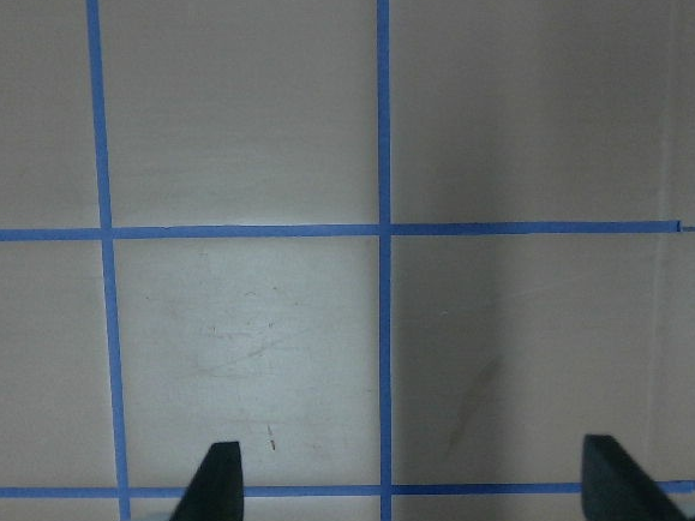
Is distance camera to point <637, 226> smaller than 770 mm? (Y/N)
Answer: Y
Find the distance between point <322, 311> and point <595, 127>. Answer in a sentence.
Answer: The estimated distance from point <595, 127> to point <322, 311> is 281 mm.
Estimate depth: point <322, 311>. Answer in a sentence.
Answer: The distance between the lens and point <322, 311> is 491 mm.
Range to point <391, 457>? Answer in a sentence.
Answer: Point <391, 457> sits 508 mm from the camera.
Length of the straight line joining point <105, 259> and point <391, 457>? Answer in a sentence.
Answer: Point <105, 259> and point <391, 457> sit about 309 mm from each other.
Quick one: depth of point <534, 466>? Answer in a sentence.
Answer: Point <534, 466> lies at roughly 505 mm from the camera.
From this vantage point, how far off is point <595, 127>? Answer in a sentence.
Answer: Judging by eye, point <595, 127> is 463 mm from the camera.
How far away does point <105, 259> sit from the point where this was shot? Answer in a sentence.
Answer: The estimated depth of point <105, 259> from the camera is 490 mm.
